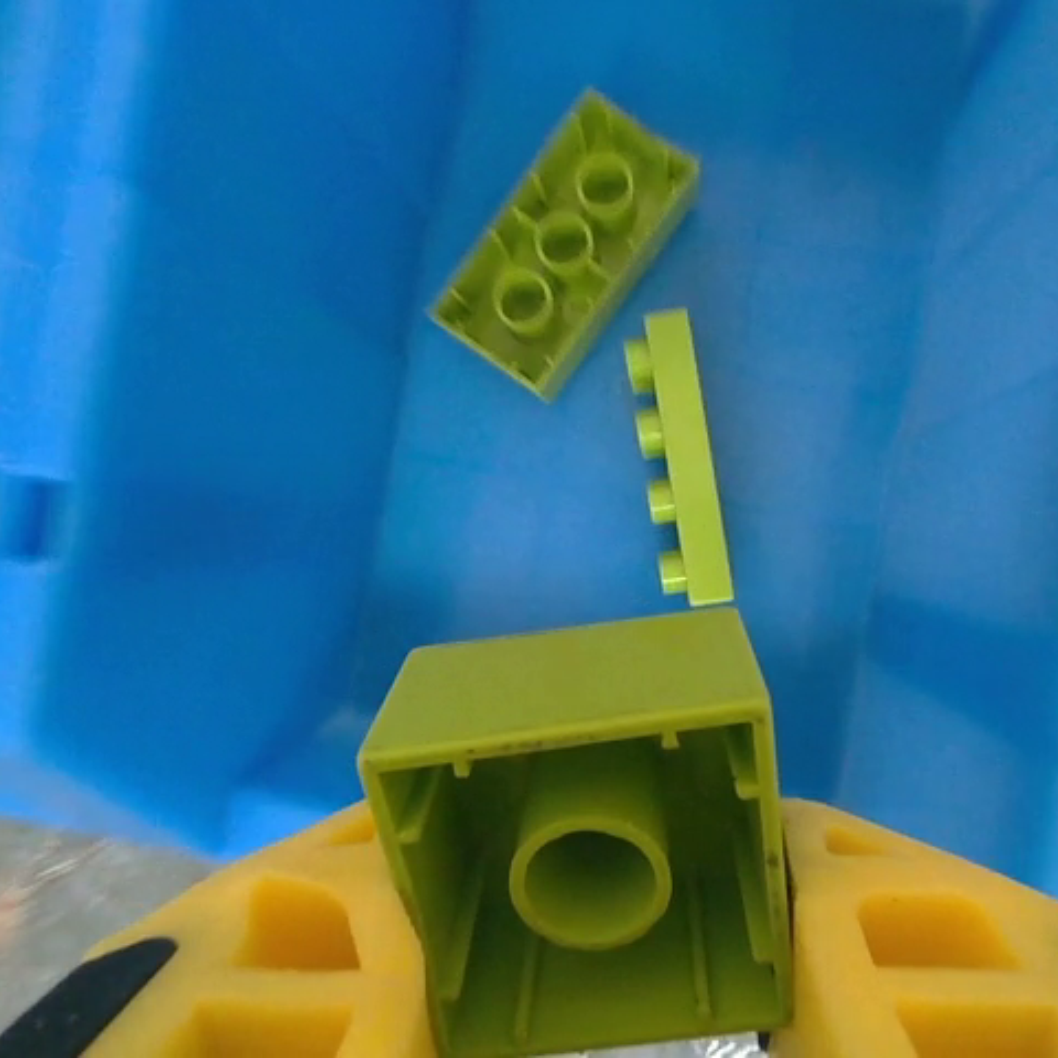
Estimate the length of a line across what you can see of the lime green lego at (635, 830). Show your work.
True span ≈ 3.1 cm
Endpoints: (388, 859), (778, 814)
Span in pixels = √((778 − 388)² + (859 − 814)²) = 393 px
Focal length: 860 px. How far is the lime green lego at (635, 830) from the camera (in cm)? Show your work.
Depth = focal length × true span / span in pixels = 860 × 3.1 / 393 = 6.8 cm
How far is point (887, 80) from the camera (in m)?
0.215
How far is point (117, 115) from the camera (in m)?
0.115
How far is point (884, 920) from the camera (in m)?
0.070
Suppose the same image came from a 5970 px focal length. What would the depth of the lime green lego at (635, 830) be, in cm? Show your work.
Depth = focal length × true span / span in pixels = 5970 × 3.1 / 393 = 47.1 cm
